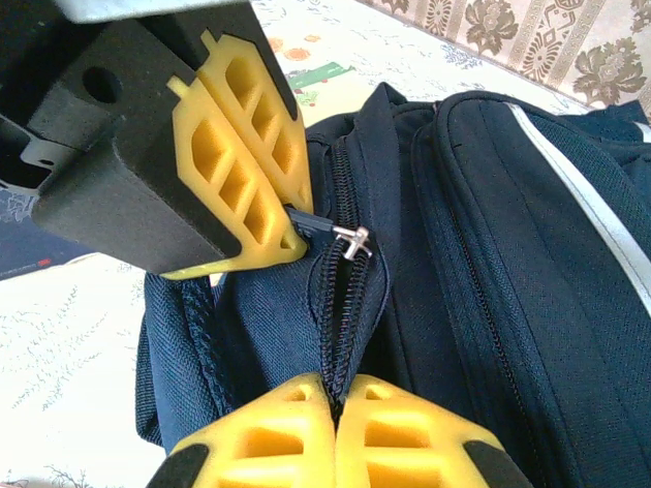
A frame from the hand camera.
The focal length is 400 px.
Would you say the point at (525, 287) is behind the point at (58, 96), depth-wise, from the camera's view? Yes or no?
Yes
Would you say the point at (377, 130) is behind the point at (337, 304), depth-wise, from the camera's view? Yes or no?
Yes
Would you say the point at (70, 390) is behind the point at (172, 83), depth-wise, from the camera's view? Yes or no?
Yes
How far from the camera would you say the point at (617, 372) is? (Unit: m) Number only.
0.120
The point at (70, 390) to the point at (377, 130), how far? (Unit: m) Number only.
0.254
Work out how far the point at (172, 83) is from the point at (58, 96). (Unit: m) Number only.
0.020
